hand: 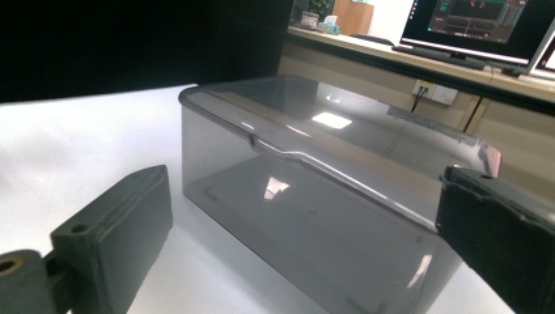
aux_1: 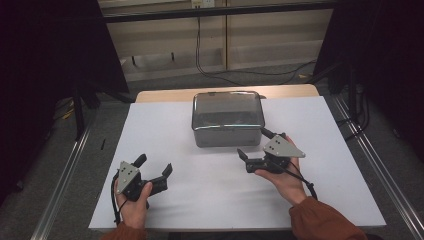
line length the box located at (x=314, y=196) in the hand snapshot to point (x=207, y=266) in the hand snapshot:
10.2 centimeters.
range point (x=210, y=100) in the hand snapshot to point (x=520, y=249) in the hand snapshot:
21.1 centimeters.
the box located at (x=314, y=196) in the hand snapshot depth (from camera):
17.3 centimeters.
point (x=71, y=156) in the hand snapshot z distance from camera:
30.5 centimeters.
